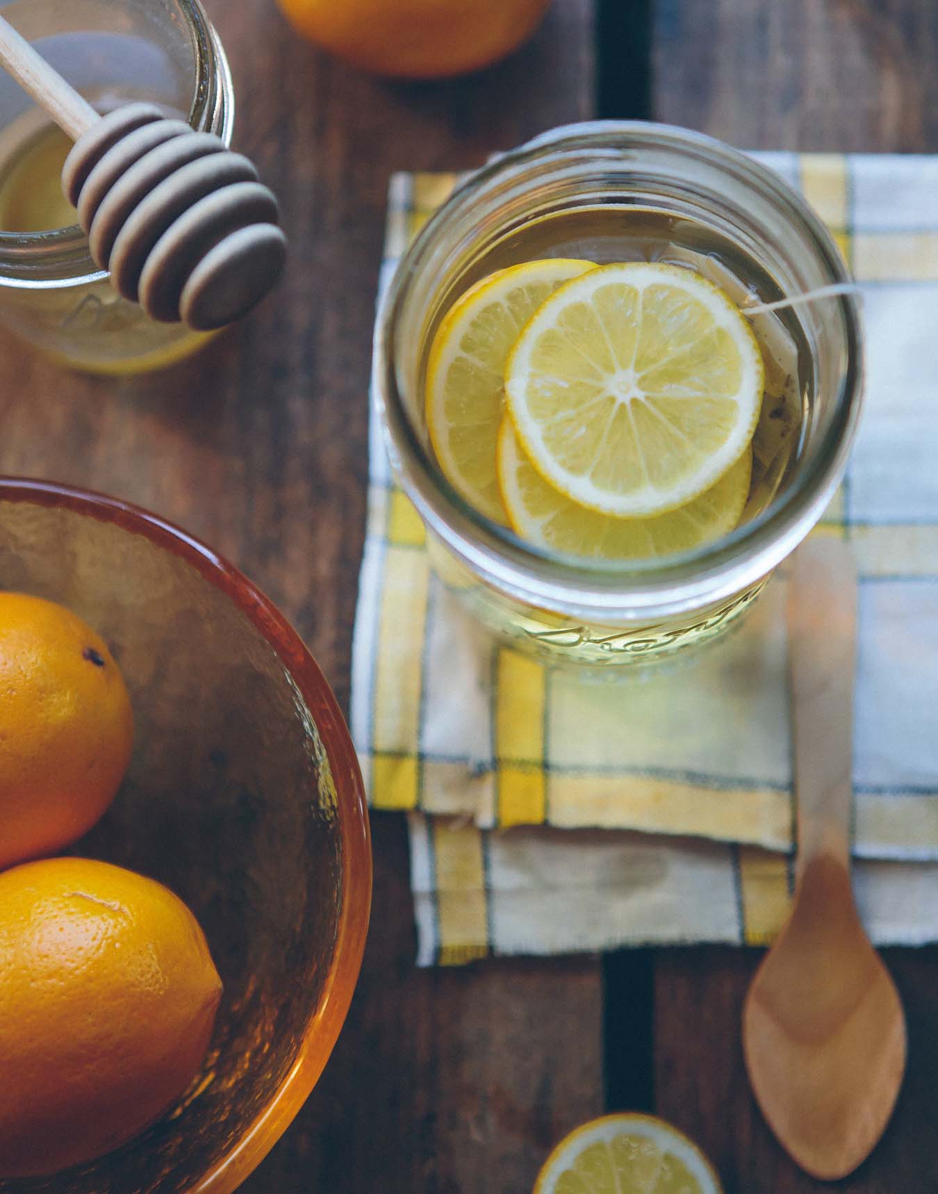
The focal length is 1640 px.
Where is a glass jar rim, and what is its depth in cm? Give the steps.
Pixel: (613, 575)
Opposite edges: (603, 121), (631, 615)
Size in the image = √((631 − 603)² + (615 − 121)²) = 495 px
Actual size ≈ 8.3 cm
Distance from the camera = focal length × actual size / size in the image = 1640 × 8.3 / 495 = 27.5 cm
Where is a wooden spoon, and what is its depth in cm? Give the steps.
Pixel: (823, 935)
Opposite edges: (819, 538), (828, 1174)
Size in the image = √((828 − 819)² + (1174 − 538)²) = 636 px
Actual size ≈ 13.2 cm
Distance from the camera = focal length × actual size / size in the image = 1640 × 13.2 / 636 = 34.0 cm
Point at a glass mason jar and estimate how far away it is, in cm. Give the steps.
Pixel: (598, 217)
Opposite edges: (598, 661), (636, 122)
Size in the image = √((636 − 598)² + (661 − 122)²) = 540 px
Actual size ≈ 9.6 cm
Distance from the camera = focal length × actual size / size in the image = 1640 × 9.6 / 540 = 29.2 cm
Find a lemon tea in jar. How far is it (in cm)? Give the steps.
Pixel: (618, 389)
Opposite edges: (580, 661), (652, 126)
Size in the image = √((652 − 580)² + (661 − 126)²) = 540 px
Actual size ≈ 9.6 cm
Distance from the camera = focal length × actual size / size in the image = 1640 × 9.6 / 540 = 29.2 cm
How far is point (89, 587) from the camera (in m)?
0.338
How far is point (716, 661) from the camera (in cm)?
34.9
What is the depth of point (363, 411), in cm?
36.3
